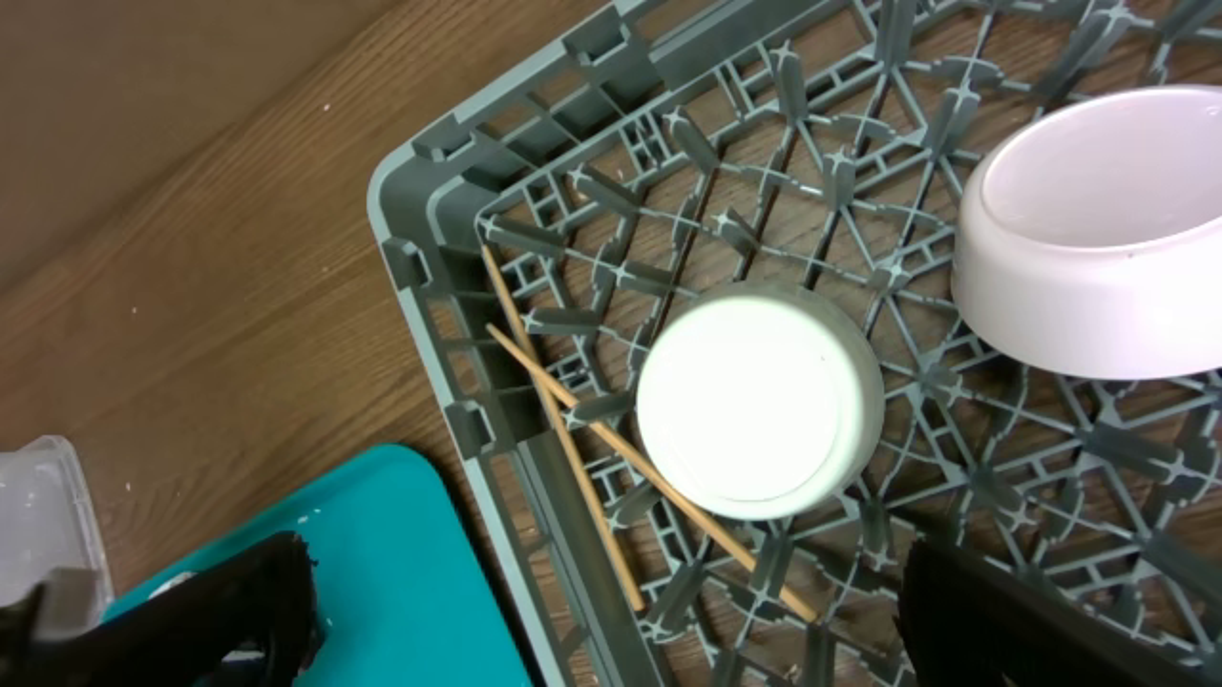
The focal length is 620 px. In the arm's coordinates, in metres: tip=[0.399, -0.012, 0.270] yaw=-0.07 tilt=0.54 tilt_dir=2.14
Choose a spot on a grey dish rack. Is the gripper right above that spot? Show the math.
Grey dish rack: pixel (732, 140)
Going straight down, the gripper lands at: (749, 423)
Offset right in the image ≈ -0.023 m
Offset up in the image ≈ 0.151 m
Image right, in the arm's axes = (cos(yaw), sin(yaw)) = (cos(-0.07), sin(-0.07)) = (0.998, -0.070)
Image up, in the arm's axes = (-sin(yaw), cos(yaw)) = (0.070, 0.998)
Move = offset right · image right + offset up · image up = -0.023 · (0.998, -0.070) + 0.151 · (0.070, 0.998) = (-0.012, 0.152) m
New position = tip + move = (0.399, -0.012) + (-0.012, 0.152) = (0.387, 0.140) m
Distance to move = √((-0.012)² + 0.152²) = 0.152 m
Lined up (within 0.02 m)? 0.152 ≥ 0.02, so no
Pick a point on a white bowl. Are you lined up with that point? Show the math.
White bowl: pixel (1089, 241)
Going straight down, the gripper lands at: (749, 423)
Offset right in the image ≈ 0.114 m
Offset up in the image ≈ 0.070 m
Image right, in the arm's axes = (cos(yaw), sin(yaw)) = (cos(-0.07), sin(-0.07)) = (0.998, -0.070)
Image up, in the arm's axes = (-sin(yaw), cos(yaw)) = (0.070, 0.998)
Move = offset right · image right + offset up · image up = 0.114 · (0.998, -0.070) + 0.070 · (0.070, 0.998) = (0.119, 0.062) m
New position = tip + move = (0.399, -0.012) + (0.119, 0.062) = (0.518, 0.050) m
Distance to move = √(0.119² + 0.062²) = 0.134 m
Lined up (within 0.02 m)? 0.134 ≥ 0.02, so no
